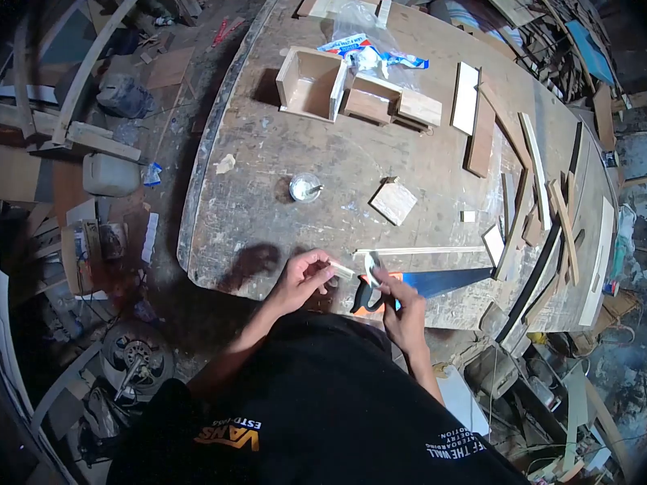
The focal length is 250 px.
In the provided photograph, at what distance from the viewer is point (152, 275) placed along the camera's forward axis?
1.376 m

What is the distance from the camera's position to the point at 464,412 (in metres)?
1.102

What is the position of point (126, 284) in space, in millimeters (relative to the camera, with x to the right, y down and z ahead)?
(-1358, 275, 1295)

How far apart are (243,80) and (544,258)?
1.287 meters

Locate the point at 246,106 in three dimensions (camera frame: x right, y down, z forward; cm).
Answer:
(-22.6, -40.0, 62.5)

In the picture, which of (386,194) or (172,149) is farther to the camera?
(172,149)

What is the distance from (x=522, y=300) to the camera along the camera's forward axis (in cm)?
74.3

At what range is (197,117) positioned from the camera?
4.265ft

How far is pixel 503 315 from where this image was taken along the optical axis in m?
0.740

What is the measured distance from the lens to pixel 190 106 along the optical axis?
1.277 metres

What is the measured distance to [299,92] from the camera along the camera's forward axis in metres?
0.612

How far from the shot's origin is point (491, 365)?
1238mm

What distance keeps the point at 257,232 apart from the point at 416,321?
18.26 inches

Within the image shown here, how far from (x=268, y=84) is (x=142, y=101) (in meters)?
1.297

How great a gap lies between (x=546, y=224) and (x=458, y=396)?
1.216 metres

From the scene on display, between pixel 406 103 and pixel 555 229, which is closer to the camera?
pixel 406 103

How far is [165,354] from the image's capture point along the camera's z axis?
51.57 inches

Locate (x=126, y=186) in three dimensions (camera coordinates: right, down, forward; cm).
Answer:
(-120.1, -35.4, 113.6)

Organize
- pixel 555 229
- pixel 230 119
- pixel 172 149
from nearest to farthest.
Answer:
1. pixel 230 119
2. pixel 555 229
3. pixel 172 149

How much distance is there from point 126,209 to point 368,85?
5.269 feet

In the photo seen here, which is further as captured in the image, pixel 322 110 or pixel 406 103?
pixel 322 110

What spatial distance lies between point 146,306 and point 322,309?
54.65 inches

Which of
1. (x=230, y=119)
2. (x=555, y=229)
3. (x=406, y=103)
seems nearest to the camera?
(x=406, y=103)
